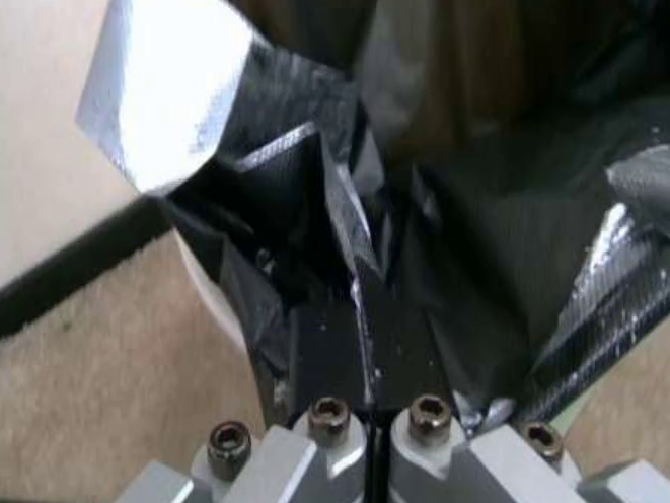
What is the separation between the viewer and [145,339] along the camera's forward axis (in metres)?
0.52

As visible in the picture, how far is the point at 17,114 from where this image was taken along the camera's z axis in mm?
451

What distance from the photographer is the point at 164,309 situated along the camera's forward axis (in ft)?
1.75

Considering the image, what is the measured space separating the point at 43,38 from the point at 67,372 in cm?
25.6

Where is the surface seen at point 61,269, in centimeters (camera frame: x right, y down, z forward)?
(-32.1, 1.6, 55.8)

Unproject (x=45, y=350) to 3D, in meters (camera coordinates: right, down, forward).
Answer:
(-0.325, 0.083, 0.529)

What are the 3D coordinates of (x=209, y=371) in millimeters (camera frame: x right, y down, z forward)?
(-128, 91, 490)

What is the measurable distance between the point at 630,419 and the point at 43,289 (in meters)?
0.60

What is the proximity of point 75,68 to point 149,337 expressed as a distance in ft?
0.70

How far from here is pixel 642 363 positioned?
0.43m

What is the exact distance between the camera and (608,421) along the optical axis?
41.0cm

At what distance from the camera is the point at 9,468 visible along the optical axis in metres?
0.47

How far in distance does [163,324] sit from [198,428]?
110mm

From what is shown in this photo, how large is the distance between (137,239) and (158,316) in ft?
0.32

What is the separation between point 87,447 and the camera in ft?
1.52

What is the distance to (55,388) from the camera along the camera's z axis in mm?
503

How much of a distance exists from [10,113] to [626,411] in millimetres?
579

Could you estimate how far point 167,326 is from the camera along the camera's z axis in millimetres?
525
